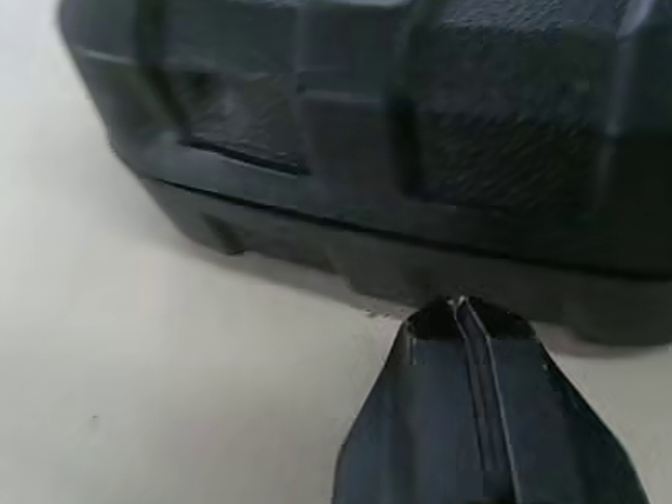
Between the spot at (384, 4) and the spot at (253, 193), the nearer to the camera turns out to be the spot at (384, 4).
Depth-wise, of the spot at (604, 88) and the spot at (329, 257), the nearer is the spot at (604, 88).
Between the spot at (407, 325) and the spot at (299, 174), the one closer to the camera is the spot at (407, 325).
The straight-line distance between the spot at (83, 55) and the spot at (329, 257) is 0.054 m.
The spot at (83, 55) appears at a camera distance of 0.117 m.
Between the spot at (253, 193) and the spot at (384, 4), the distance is 0.043 m.
